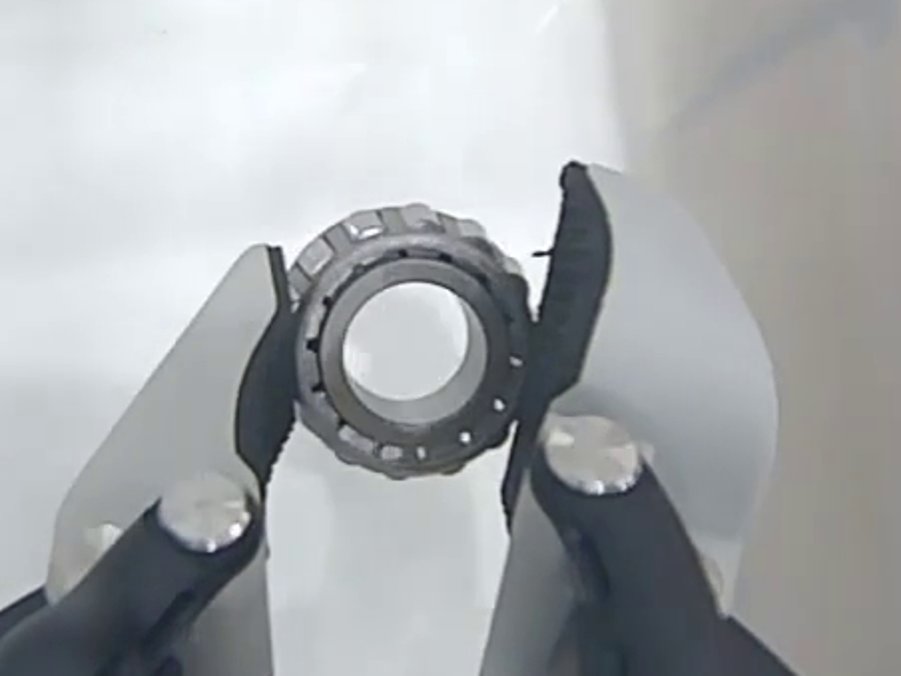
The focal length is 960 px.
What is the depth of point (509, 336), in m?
0.120
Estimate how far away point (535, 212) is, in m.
0.187
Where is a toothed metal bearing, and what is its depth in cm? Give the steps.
Position in the image: (403, 439)
Opposite edges: (404, 206), (419, 475)
Apparent size = sqrt((419 - 404)**2 + (475 - 206)**2) = 269 px
Actual size ~ 3.4 cm
Distance = focal length * actual size / apparent size = 960 * 3.4 / 269 = 12.1 cm
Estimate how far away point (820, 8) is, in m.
0.133
